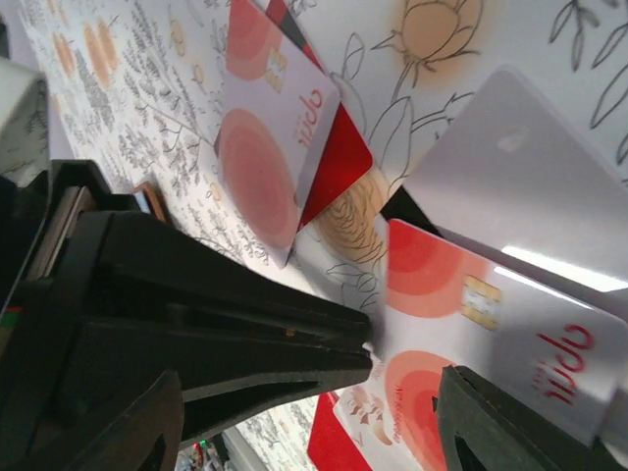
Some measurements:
### How far is the fingertip position from the card at (x=279, y=92), in m? Answer in JSON.
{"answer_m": 0.084}

